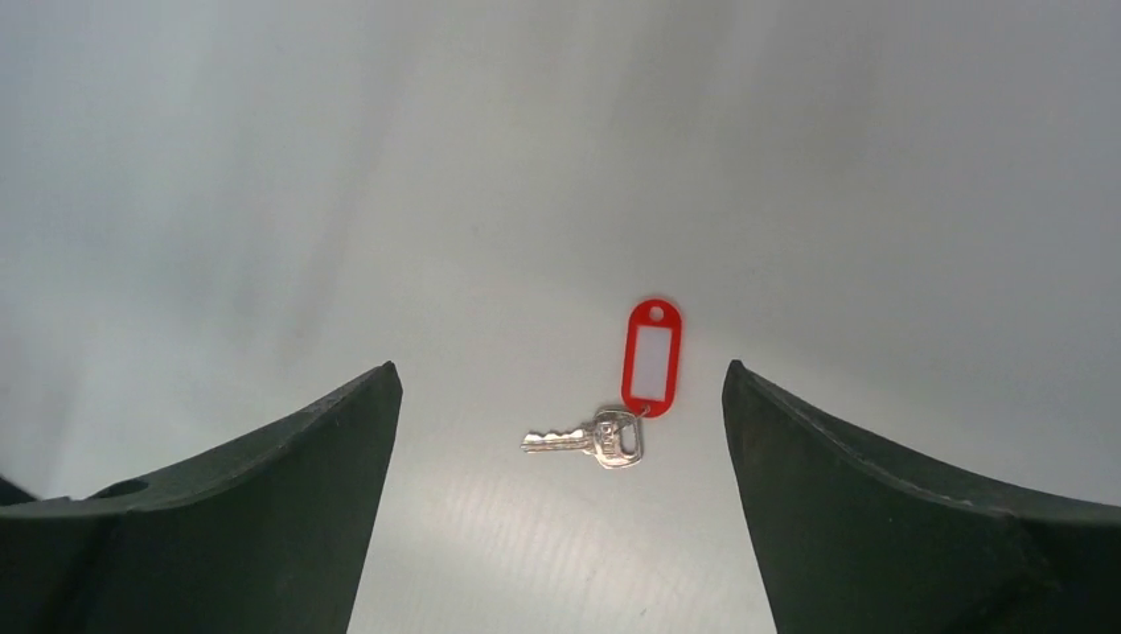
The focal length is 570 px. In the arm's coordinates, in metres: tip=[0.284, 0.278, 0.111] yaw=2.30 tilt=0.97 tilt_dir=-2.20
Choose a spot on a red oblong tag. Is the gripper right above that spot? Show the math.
Red oblong tag: pixel (652, 354)
Spot straight below the gripper: (628, 367)
Error right in the picture ≈ 0.011 m
Error up in the picture ≈ 0.006 m
Picture right, in the arm's axes = (cos(yaw), sin(yaw)) = (cos(2.30), sin(2.30)) = (-0.666, 0.746)
Picture up, in the arm's axes = (-sin(yaw), cos(yaw)) = (-0.746, -0.666)
Move = error right × picture right + error up × picture up = 0.011 × (-0.666, 0.746) + 0.006 × (-0.746, -0.666) = (-0.012, 0.004) m
New position = tip + move = (0.284, 0.278) + (-0.012, 0.004) = (0.272, 0.282) m
Length of the move = √((-0.012)² + 0.004²) = 0.013 m
Lined up (within 0.02 m)? 0.013 < 0.02, so yes
